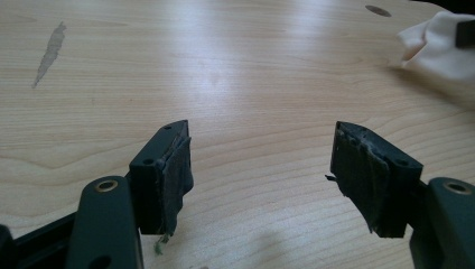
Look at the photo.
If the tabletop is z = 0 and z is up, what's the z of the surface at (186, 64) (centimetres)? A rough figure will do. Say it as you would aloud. zero centimetres
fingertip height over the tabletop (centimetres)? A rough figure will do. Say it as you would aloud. three centimetres
